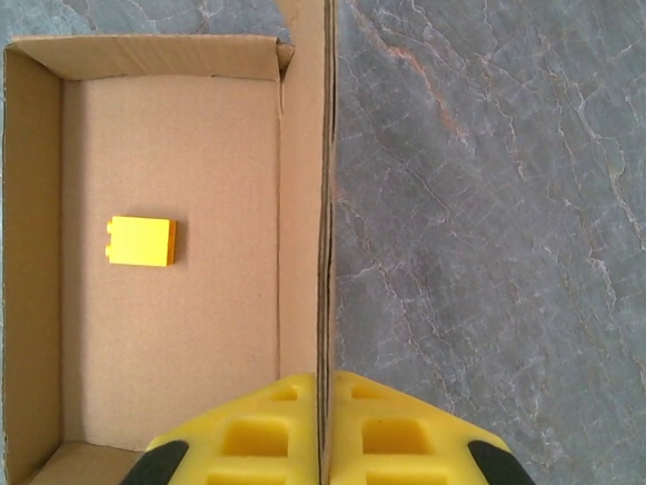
Prompt: What is the distance between the camera and point (642, 469)?
Response: approx. 33.2 centimetres

Prompt: Give me the range from the camera to point (625, 276).
Response: approx. 32.7 centimetres

Prompt: From the camera, how far is the little yellow block seen at (141, 241)?
Response: approx. 29.1 centimetres

